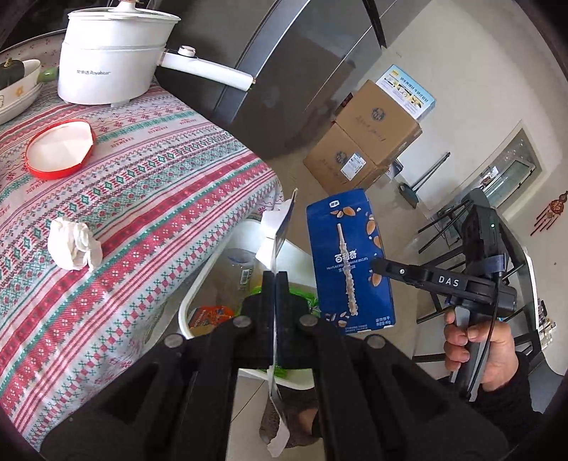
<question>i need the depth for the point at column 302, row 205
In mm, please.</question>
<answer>Its depth is about 937 millimeters.</answer>
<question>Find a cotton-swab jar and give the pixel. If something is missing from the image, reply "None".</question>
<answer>None</answer>
